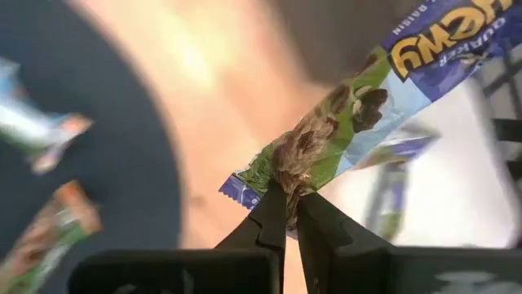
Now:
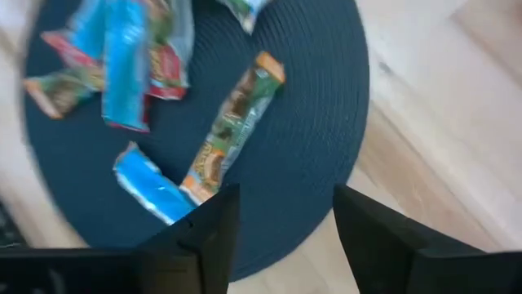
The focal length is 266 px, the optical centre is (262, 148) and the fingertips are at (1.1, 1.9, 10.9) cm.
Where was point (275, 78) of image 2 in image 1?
[84, 225]
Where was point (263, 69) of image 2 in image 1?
[68, 208]
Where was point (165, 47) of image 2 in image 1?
out of view
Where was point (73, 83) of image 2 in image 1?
out of view
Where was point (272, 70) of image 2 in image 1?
[80, 212]
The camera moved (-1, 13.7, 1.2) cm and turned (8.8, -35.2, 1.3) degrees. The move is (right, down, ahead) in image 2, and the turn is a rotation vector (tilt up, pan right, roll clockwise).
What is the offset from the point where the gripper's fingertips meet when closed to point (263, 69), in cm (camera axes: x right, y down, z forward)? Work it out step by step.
In image 1: (68, 208)
Lens distortion: small
Without the rotation = (68, 208) rotated by (-8.8, 35.2, -1.3) degrees = (256, 239)
Shift in y = 239 − 69 = 170 px
Pixels from centre = 239 − 148 = 91 px
Depth = (focal length × move down − pixels from centre × move ahead) / shift = (266 × 13.7 − 91 × 1.2) / 170 = (3644.2 − 109.2) / 170 = 3535 / 170 = 20.8 cm
Right of the camera = (x − centre x) × depth / focal length = (263 − 262) × 20.8 / 266 = 0.1 cm
Down from the camera = (y − centre y) × depth / focal length = (69 − 148) × 20.8 / 266 = -6.2 cm
From the fingertips = (right, down, depth) − fingertips = (0.1, -6.2, 20.8) − (1.1, 1.9, 10.9) = (-1.0, -8.1, 9.9) cm
Is that point where the fingertips would close? no
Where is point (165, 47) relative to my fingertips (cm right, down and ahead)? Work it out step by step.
In image 1: out of view, so can't triangulate
Estimated depth ≈ 22.7 cm
Right of the camera = (x − centre x) × depth / focal length = (165 − 262) × 22.7 / 266 = -8.3 cm
Down from the camera = (y − centre y) × depth / focal length = (47 − 148) × 22.7 / 266 = -8.6 cm
From the fingertips = (right, down, depth) − fingertips = (-8.3, -8.6, 22.7) − (1.1, 1.9, 10.9) = (-9.4, -10.5, 11.8) cm
Is that point where the fingertips would close? no
